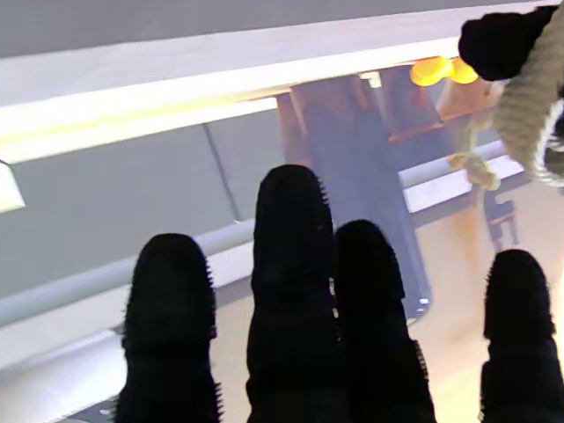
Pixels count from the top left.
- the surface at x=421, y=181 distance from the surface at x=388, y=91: 98 mm
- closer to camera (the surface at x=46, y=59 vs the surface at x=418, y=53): The surface at x=46, y=59
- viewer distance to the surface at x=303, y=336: 89 mm
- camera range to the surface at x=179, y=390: 108 mm
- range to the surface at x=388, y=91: 485 mm
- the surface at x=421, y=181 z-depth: 489 mm
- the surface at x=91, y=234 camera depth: 391 mm
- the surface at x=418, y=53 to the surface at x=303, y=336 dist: 475 mm
